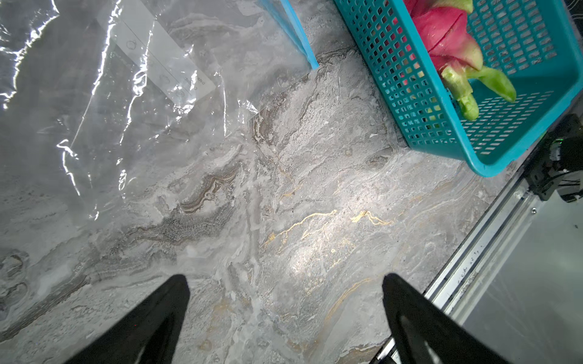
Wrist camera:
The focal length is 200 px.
Is the white label seen at (158,60) positioned to the left or right of the gripper in this frame? -> left
Is it an upward or downward move in the gripper's image to point at the white label seen at (158,60)? -> up
Looking down the gripper's axis, how far ahead of the tips is the white label seen at (158,60)? Give it in m. A rough figure will do. Leave out the unit. -> 0.21
